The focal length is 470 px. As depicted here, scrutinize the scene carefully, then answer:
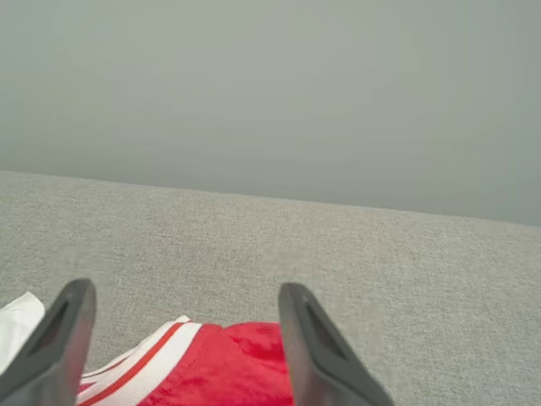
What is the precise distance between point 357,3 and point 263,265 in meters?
0.31

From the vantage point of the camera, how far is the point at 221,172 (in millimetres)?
614

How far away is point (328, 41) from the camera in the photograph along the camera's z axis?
1.707 ft

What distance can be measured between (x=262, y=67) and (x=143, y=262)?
1.018 ft

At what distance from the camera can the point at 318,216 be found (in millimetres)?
400

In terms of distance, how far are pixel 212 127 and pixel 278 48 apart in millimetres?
119

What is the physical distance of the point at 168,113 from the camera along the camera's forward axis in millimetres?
574

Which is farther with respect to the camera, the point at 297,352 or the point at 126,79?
the point at 126,79

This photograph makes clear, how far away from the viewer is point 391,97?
1.808ft

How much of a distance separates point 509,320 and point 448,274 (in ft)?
0.15

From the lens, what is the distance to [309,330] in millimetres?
92

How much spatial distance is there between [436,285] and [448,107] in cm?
28.4

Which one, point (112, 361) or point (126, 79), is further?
point (126, 79)

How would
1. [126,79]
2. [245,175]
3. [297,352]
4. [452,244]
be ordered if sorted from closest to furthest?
1. [297,352]
2. [452,244]
3. [126,79]
4. [245,175]

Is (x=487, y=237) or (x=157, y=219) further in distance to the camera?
(x=487, y=237)

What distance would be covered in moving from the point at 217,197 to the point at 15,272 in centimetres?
18.9

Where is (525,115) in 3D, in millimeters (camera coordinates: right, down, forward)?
(262, -89, 558)

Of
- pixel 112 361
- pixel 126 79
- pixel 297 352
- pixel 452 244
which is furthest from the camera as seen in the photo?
pixel 126 79

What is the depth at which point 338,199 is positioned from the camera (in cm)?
62.4

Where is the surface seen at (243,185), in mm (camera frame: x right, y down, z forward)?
(-37, -23, 622)

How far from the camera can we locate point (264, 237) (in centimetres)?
35.2

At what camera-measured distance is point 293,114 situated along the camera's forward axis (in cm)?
56.6

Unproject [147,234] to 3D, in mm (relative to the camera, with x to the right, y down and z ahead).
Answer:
(-90, 23, 335)
